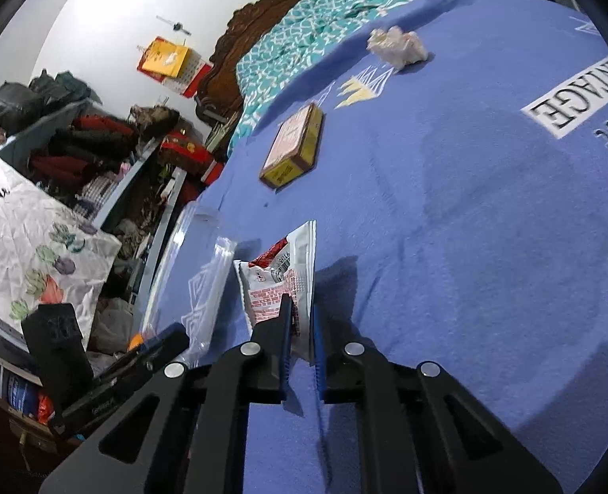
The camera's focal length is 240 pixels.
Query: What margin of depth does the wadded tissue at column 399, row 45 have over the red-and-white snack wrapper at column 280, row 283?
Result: About 3.7 cm
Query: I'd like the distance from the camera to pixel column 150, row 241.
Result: About 119.2 cm
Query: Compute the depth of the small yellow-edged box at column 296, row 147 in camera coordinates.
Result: About 23.3 cm
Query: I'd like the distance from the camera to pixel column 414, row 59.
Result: About 18.8 cm
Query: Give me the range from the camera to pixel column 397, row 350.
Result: About 10.0 cm
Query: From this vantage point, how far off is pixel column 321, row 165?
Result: About 22.7 cm
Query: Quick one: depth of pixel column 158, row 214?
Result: About 135.3 cm
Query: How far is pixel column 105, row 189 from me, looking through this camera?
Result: About 114.7 cm
